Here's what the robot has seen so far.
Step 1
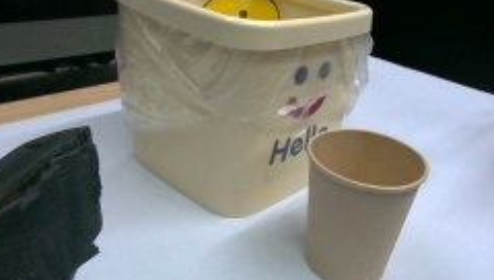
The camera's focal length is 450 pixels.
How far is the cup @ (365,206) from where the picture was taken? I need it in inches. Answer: About 9.5 in
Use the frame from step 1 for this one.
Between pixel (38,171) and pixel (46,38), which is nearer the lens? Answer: Pixel (38,171)
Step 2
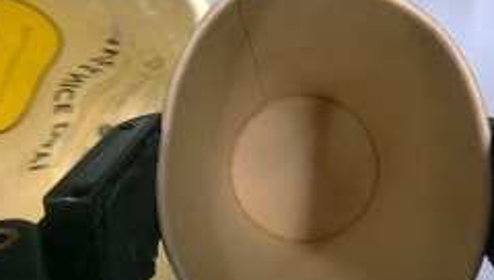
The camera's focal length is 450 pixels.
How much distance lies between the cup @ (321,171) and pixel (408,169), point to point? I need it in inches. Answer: About 1.6 in
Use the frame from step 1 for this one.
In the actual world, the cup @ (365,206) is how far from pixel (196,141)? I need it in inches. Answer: About 5.3 in
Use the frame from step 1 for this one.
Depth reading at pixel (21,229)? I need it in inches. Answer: About 2.4 in
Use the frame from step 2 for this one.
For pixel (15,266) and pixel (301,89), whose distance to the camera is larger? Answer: Pixel (301,89)
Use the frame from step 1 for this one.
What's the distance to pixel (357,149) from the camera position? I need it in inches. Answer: About 11.9 in
